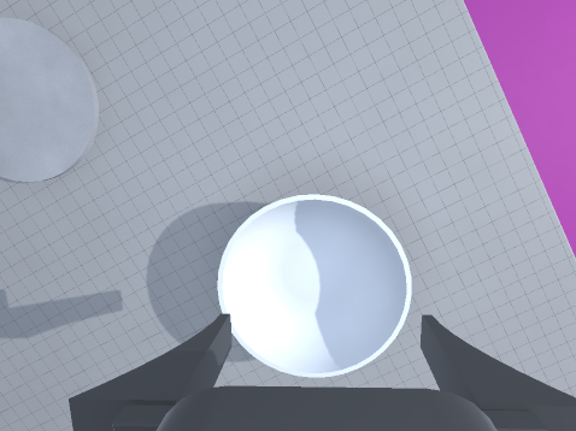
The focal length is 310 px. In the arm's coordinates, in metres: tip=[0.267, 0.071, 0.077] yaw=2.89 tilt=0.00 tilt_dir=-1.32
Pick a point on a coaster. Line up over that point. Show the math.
Coaster: pixel (18, 100)
Going straight down, the gripper lands at: (325, 253)
Error right in the image ≈ -0.199 m
Error up in the image ≈ 0.103 m
Image right, in the arm's axes = (cos(yaw), sin(yaw)) = (cos(2.89), sin(2.89)) = (-0.969, 0.249)
Image up, in the arm's axes = (-sin(yaw), cos(yaw)) = (-0.249, -0.969)
Move = error right × image right + error up × image up = -0.199 × (-0.969, 0.249) + 0.103 × (-0.249, -0.969) = (0.167, -0.149) m
Goal = tip + move = (0.267, 0.071) + (0.167, -0.149) = (0.434, -0.078) m
Length of the move = √(0.167² + (-0.149)²) = 0.224 m
Lined up before the move (within 0.02 m)? 0.224 ≥ 0.02, so no
